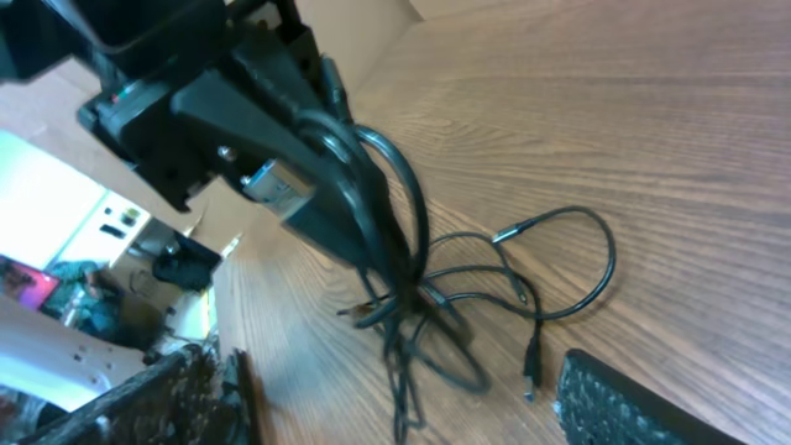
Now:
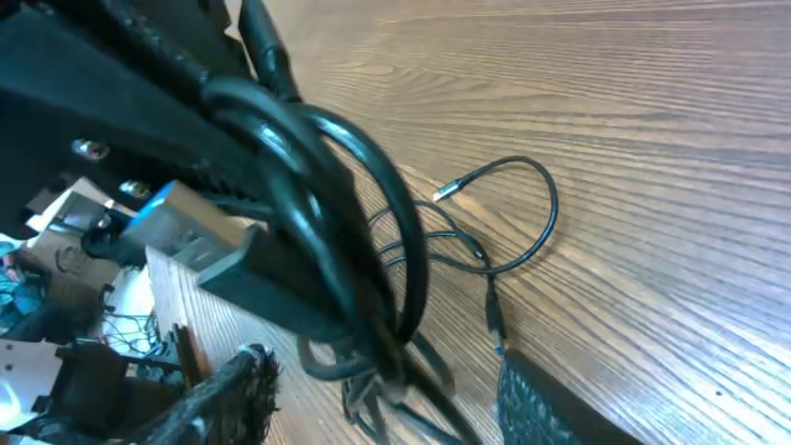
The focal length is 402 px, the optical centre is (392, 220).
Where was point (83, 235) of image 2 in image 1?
[155, 260]
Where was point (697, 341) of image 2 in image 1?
[753, 405]
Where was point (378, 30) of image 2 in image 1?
[438, 86]
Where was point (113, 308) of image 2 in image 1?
[172, 330]
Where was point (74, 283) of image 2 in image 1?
[143, 304]
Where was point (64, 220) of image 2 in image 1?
[141, 245]
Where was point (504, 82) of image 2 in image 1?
[558, 138]
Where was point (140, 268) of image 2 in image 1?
[200, 294]
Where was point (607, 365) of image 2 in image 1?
hidden
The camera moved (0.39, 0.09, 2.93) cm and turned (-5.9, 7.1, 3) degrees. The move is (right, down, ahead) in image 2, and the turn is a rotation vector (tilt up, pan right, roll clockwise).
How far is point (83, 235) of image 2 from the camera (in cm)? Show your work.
Match in image 1: (155, 260)
Lens distortion: small
Without the rotation = (155, 260) rotated by (5.9, -7.1, -3) degrees = (86, 235)
Shift in x = 86 − 83 = 3 px, too small to triangulate
Depth ≈ 301.5 cm
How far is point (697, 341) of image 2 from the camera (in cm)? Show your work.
Match in image 1: (753, 405)
Lens distortion: small
Without the rotation = (753, 405) rotated by (5.9, -7.1, -3) degrees = (668, 327)
Shift in x = 668 − 697 = -29 px
Pixels from centre = 668 − 392 = 276 px
Depth = (focal length × move right − pixels from centre × move ahead) / shift = (402 × 0.39 − 276 × 2.93) / (-29) = (156.78 − 808.68) / (-29) = -651.9 / (-29) = 22.5 cm
